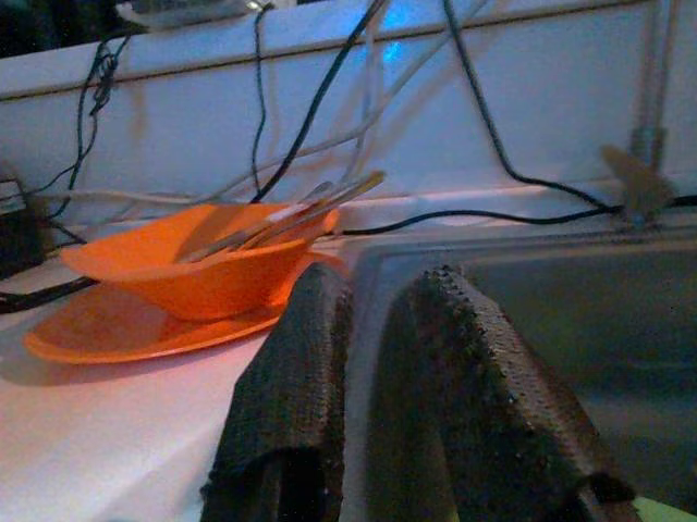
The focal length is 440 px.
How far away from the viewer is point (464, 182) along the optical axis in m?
0.447

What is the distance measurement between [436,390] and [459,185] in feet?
1.290

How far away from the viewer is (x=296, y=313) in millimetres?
77

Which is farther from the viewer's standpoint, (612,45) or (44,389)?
(612,45)

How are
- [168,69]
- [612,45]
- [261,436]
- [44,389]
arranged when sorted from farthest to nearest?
[168,69]
[612,45]
[44,389]
[261,436]

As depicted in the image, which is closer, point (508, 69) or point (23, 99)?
point (508, 69)

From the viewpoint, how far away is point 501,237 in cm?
42.2

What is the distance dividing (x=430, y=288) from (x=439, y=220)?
0.384 m

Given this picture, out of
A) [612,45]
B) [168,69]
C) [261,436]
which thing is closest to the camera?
[261,436]

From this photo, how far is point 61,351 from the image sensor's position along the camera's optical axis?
27.3cm

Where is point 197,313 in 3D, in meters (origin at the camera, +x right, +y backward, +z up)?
(-0.106, -0.304, -0.041)

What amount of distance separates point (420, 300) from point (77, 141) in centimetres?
54.1

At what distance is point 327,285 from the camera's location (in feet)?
0.284

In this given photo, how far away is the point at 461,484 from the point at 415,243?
366 mm

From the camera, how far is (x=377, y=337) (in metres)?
0.277

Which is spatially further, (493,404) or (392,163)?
(392,163)

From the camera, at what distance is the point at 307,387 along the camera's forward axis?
62mm

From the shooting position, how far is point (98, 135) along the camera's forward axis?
0.496m

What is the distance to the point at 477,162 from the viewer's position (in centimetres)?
43.8

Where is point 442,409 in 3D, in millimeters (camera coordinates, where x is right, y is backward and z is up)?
(17, -79, -28)

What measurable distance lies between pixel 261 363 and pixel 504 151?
41.7 centimetres

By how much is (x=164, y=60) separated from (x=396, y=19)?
0.241 metres

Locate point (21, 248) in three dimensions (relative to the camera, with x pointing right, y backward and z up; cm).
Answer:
(-37.5, -49.6, 0.8)
